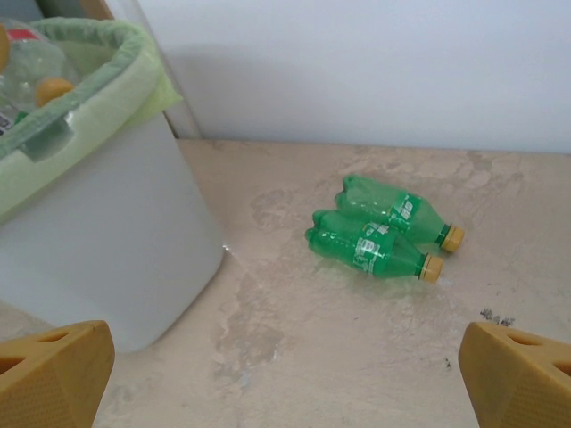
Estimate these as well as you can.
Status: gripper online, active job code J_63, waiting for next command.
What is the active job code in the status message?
J_63
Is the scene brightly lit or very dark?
brightly lit
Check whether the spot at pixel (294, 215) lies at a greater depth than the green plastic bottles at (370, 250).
Yes.
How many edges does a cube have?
12 edges
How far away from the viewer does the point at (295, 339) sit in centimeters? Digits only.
40.6
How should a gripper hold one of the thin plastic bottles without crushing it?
gently, around its middle
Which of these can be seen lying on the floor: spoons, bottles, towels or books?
bottles
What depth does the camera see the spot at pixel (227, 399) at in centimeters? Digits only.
37.9
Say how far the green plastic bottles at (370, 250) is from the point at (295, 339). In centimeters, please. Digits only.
13.4
